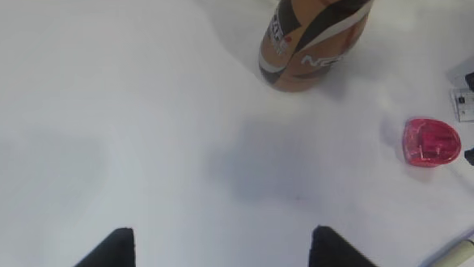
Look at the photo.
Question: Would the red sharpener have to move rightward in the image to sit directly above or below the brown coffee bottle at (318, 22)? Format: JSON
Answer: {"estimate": "no"}

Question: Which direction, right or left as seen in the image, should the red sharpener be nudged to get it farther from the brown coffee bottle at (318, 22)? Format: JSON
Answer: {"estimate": "right"}

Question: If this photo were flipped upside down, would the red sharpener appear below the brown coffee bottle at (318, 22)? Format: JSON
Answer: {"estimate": "no"}

